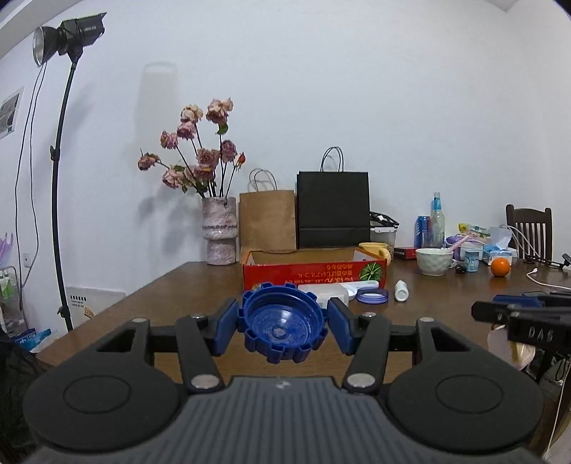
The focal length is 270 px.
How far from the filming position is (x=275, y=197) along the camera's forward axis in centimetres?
95.6

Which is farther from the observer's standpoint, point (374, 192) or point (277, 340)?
point (374, 192)

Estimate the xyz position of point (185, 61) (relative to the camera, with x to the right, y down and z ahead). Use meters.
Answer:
(-0.446, -0.799, 0.948)

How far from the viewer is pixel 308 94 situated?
3.188ft

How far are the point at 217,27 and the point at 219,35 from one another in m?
0.060

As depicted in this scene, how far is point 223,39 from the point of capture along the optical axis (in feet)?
3.083

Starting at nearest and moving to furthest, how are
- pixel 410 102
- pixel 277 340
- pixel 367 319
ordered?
pixel 367 319, pixel 277 340, pixel 410 102

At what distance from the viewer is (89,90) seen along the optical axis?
0.944 m

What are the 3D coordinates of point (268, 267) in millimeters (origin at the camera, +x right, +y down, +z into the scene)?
(-34, 62, 570)

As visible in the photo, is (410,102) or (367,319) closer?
(367,319)

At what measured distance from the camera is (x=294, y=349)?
0.409ft

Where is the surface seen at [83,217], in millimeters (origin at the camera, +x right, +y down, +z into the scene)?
(-960, -98, 1007)

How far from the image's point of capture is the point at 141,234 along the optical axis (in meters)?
1.020

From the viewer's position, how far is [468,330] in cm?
32.5

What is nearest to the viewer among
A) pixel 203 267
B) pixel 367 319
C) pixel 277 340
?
pixel 367 319

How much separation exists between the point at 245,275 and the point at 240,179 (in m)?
0.539

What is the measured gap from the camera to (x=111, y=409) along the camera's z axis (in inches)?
1.62

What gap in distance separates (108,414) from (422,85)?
1370mm

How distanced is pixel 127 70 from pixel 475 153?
5.686 ft

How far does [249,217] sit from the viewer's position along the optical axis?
0.971 m

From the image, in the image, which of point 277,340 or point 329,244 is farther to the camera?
point 329,244

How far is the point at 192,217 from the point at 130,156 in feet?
1.365

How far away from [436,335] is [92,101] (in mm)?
1529
